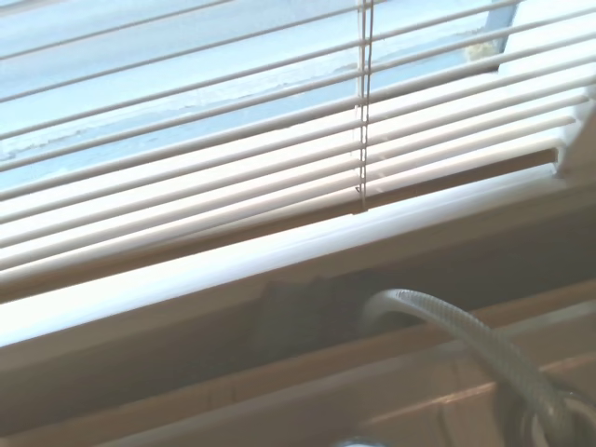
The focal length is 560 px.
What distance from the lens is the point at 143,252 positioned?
378 millimetres

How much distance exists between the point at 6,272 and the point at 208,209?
0.446 ft

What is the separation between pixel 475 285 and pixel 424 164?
152 mm

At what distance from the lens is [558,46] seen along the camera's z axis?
1.073 ft

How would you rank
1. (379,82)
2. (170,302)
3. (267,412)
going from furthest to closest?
(170,302)
(379,82)
(267,412)

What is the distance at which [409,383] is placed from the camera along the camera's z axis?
28.2cm

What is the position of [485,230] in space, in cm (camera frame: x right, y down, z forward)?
(14.1, 0.3, 44.1)

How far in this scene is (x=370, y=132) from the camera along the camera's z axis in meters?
0.35

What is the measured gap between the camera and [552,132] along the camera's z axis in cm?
40.6

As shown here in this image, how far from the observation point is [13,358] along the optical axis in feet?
1.36

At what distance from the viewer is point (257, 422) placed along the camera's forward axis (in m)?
0.28

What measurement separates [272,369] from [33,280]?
0.571ft

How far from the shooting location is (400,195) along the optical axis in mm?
401

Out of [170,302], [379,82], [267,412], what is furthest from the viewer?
[170,302]

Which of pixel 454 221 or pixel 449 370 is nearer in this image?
pixel 449 370

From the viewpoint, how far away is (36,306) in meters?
0.41

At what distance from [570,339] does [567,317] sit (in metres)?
0.01

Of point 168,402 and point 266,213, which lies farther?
point 266,213

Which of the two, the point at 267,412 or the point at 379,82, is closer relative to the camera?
the point at 267,412

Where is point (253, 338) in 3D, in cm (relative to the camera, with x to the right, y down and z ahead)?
(-4.3, 9.3, 46.4)

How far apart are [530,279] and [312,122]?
0.881ft

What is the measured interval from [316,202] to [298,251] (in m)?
0.05

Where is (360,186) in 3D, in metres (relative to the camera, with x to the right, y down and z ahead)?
(0.038, -0.028, 0.384)
